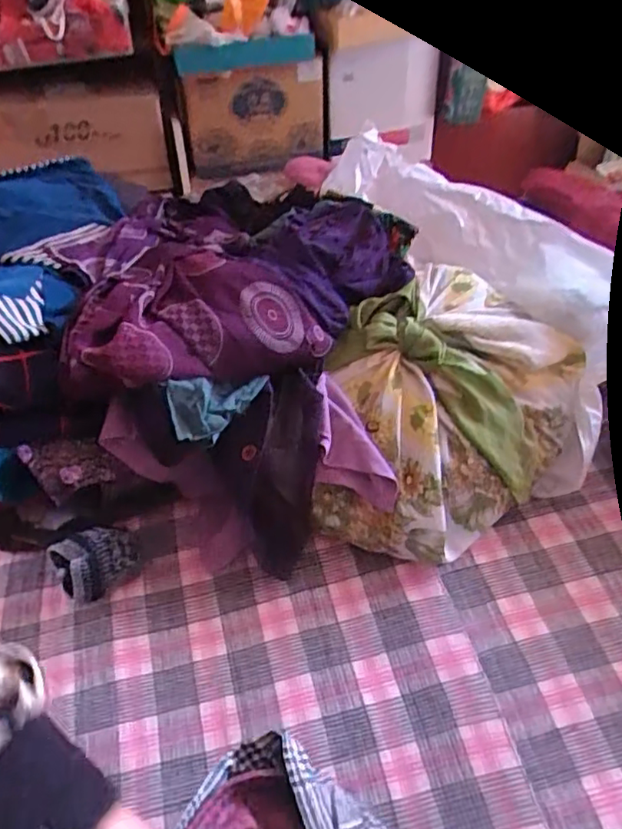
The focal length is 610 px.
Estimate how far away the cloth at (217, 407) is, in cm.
62.2
